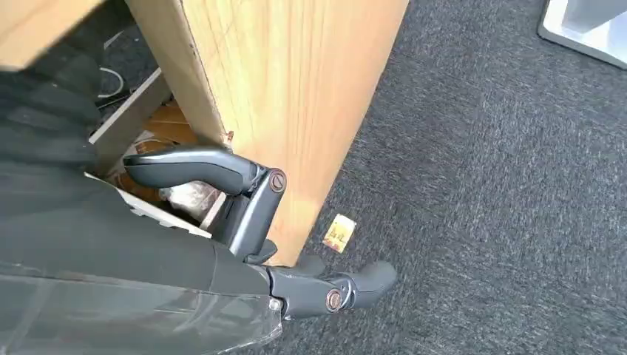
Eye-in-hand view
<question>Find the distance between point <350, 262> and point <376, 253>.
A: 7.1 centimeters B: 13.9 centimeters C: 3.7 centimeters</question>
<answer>A: 7.1 centimeters</answer>
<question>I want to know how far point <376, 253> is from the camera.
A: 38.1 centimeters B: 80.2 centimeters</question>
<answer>B: 80.2 centimeters</answer>
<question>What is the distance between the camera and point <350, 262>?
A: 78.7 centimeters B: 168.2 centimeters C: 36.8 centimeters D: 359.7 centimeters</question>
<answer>A: 78.7 centimeters</answer>
